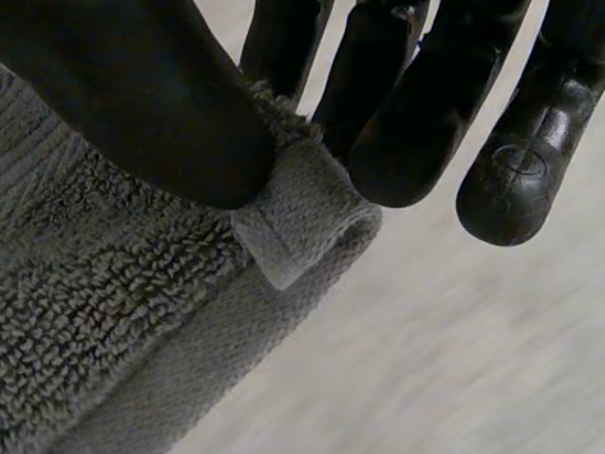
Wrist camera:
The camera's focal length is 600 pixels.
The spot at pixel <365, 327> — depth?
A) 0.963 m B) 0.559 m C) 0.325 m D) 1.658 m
B
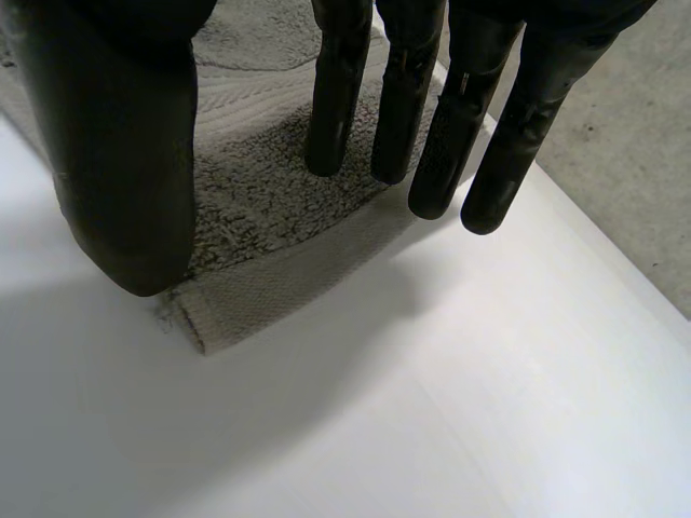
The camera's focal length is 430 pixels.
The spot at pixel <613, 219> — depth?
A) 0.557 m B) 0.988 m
A
